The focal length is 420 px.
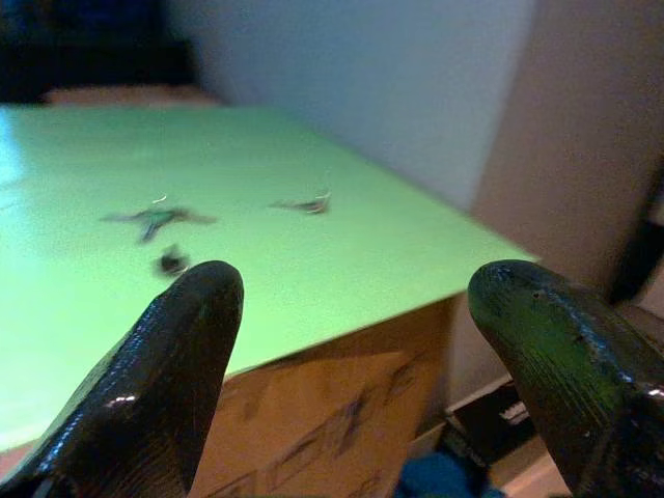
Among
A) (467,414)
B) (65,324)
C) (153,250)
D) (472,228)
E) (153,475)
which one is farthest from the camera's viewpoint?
(467,414)

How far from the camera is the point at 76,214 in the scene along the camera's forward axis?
35.5 cm

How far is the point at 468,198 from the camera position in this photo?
45.9 centimetres

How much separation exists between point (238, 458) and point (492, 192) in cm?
37.2

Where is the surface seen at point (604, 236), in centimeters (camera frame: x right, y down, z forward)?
(50.7, -2.1, 78.1)

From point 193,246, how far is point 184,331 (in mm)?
276

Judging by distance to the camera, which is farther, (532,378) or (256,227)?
(256,227)

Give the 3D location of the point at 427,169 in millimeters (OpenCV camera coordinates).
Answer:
(112, -91, 494)

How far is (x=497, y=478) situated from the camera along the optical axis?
710mm

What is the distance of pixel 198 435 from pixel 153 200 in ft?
1.17

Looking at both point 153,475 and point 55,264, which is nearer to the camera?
point 153,475

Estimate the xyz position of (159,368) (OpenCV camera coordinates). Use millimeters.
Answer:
(-26, 18, 62)

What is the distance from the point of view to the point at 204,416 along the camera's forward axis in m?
0.08

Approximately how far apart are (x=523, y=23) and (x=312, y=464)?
43.1 cm

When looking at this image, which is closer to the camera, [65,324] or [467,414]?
[65,324]

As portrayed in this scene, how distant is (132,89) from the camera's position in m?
0.96

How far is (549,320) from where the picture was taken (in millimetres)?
73

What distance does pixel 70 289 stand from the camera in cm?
27.2

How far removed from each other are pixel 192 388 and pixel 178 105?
934 mm

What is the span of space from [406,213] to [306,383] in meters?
0.22

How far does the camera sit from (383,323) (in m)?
0.32

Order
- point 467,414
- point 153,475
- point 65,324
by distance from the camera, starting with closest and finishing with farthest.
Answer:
point 153,475
point 65,324
point 467,414

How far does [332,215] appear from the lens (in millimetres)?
408
